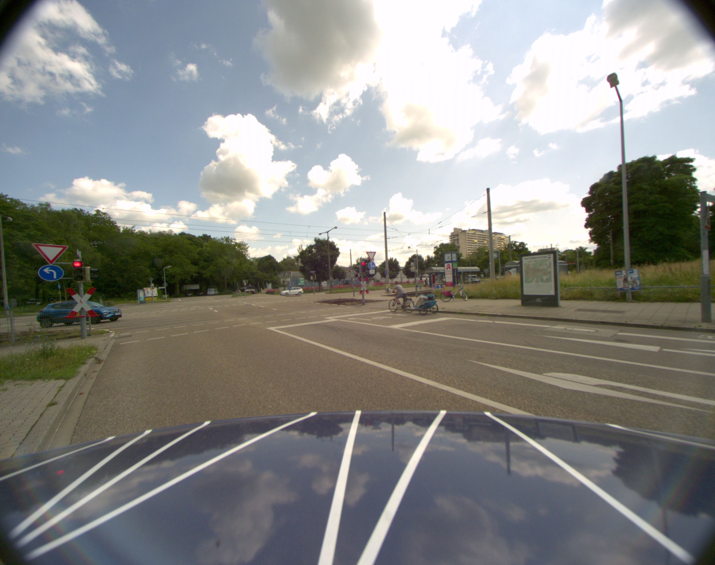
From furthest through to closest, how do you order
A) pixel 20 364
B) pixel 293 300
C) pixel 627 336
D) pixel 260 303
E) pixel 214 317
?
pixel 293 300 > pixel 260 303 > pixel 214 317 > pixel 627 336 > pixel 20 364

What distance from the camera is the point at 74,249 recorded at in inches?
1649

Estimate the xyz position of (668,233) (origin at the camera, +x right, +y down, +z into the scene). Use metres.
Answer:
(47.54, -8.00, 38.56)

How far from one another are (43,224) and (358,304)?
160 feet

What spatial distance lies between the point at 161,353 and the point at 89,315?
5955 mm

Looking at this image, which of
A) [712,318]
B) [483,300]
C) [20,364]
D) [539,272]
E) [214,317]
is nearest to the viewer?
[20,364]

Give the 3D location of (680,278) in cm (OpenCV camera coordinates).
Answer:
(1529, -32, 1193)

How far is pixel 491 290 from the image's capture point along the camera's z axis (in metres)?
15.8

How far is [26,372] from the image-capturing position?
5.18 metres

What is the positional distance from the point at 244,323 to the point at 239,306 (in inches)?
500

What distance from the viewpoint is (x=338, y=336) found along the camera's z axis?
25.7 ft

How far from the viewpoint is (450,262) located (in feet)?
72.2

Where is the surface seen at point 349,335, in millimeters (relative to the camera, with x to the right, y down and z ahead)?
(-309, 1585, 7932)

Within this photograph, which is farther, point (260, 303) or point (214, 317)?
point (260, 303)

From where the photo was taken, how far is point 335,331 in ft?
29.2

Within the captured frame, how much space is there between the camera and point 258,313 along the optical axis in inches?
697

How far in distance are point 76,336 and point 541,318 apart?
62.6ft

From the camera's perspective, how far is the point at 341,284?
72398 mm

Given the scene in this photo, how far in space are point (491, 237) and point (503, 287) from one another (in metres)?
6.99

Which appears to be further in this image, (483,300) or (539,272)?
(483,300)

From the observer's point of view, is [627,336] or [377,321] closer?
[627,336]

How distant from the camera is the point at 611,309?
993cm

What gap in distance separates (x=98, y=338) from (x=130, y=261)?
54.9 meters
